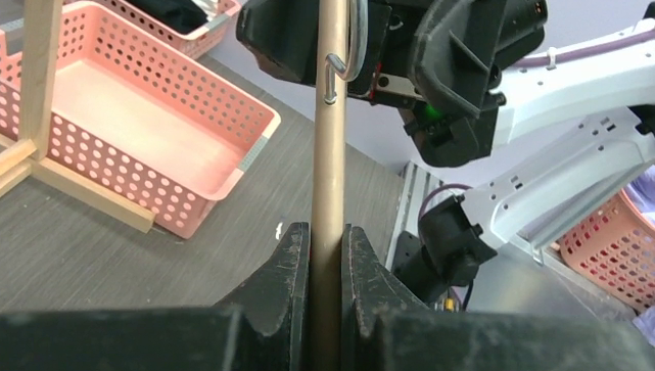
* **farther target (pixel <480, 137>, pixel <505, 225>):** pixel <505, 225>
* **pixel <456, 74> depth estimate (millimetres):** 192
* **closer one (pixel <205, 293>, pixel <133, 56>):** pixel <205, 293>
